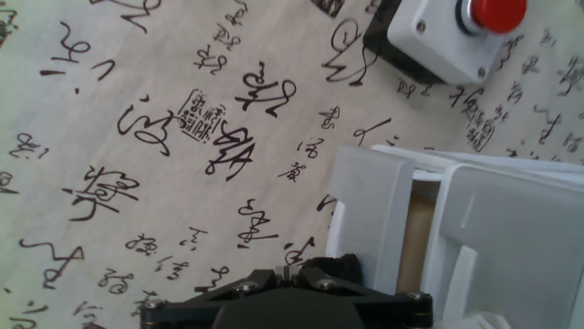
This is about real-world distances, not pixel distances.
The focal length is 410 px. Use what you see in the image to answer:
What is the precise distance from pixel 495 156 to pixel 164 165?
0.274m

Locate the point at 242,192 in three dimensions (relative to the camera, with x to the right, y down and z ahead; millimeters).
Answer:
(-38, 22, 294)

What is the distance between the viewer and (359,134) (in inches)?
12.55

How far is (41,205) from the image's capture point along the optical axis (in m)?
0.252

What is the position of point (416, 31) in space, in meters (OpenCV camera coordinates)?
(0.074, -0.079, 0.252)

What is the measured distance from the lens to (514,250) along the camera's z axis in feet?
0.619

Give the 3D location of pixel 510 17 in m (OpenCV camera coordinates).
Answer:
(0.124, -0.082, 0.239)

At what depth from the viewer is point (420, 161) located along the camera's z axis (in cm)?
27.1

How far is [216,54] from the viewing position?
0.885 feet

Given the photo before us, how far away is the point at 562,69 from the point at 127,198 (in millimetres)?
387

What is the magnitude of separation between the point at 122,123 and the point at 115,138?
0.034 feet

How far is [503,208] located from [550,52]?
24.9 centimetres

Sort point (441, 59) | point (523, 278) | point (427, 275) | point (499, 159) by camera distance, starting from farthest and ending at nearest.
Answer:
point (499, 159)
point (441, 59)
point (427, 275)
point (523, 278)

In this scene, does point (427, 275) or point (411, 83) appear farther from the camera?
point (411, 83)

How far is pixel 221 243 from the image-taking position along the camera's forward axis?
0.296 m

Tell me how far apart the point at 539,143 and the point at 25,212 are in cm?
41.5

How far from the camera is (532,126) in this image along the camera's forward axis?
1.240 ft

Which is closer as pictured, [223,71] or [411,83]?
[223,71]

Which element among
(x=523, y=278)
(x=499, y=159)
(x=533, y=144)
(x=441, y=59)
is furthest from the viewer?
(x=533, y=144)

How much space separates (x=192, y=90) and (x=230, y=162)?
55 mm

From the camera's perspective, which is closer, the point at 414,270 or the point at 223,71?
the point at 414,270

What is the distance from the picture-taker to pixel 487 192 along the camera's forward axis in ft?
0.681

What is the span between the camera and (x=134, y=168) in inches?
10.52
